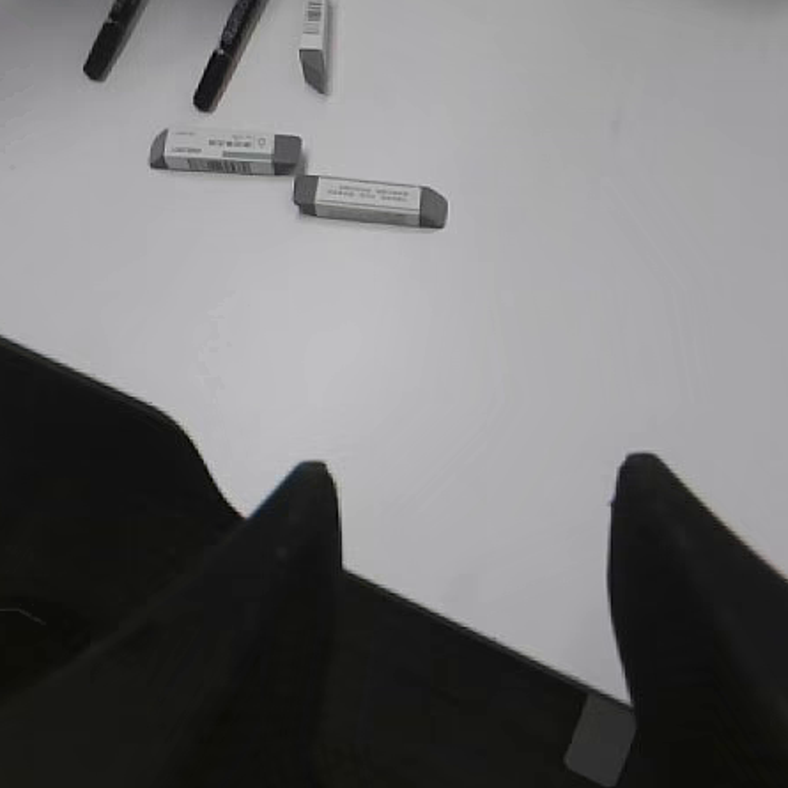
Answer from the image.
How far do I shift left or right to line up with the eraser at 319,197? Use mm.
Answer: Left by 63 mm.
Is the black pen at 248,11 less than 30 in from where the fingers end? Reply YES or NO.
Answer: YES.
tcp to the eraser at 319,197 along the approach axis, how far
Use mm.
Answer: 258 mm.
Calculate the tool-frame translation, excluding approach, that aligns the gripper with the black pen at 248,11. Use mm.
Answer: Left by 102 mm; up by 45 mm.
